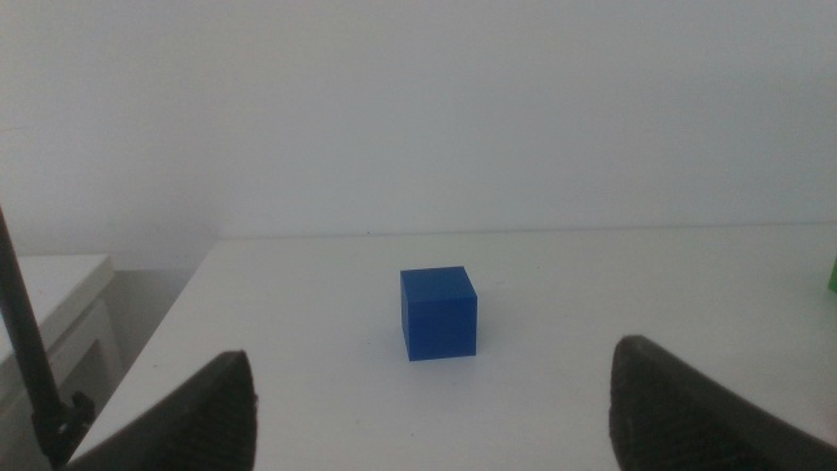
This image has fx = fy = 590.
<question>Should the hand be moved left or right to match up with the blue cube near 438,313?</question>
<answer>right</answer>
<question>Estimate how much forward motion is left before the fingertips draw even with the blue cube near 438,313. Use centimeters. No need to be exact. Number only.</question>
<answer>29</answer>
